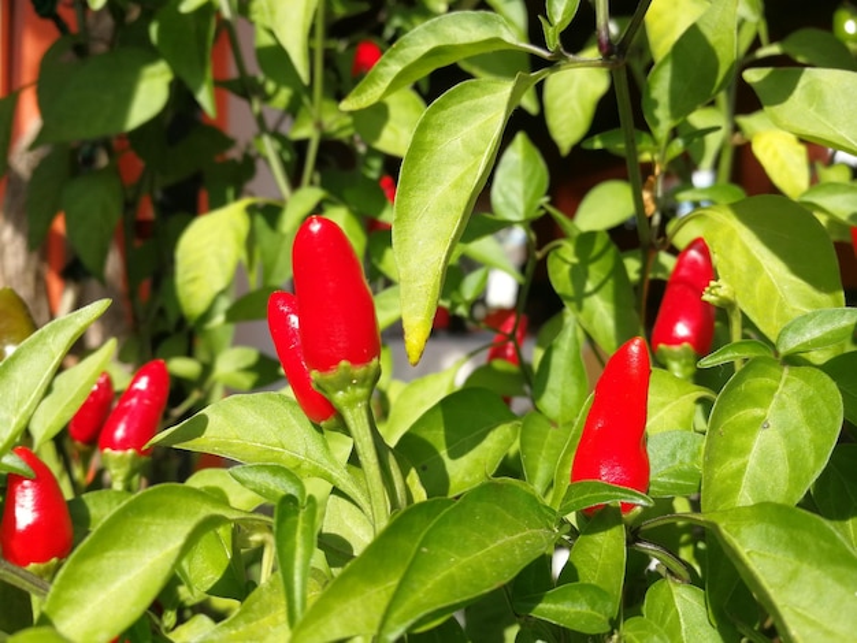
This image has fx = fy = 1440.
Prompt: Depth check: which is nearer the camera, the red chili pepper at (618,424) or the green stem at (634,179)?
Response: Between the red chili pepper at (618,424) and the green stem at (634,179), the one closer to the camera is the red chili pepper.

Prompt: Give me a length estimate for the red chili pepper at (618,424). Answer in mm.
Response: At full length, the red chili pepper at (618,424) measures close to 30 millimeters.

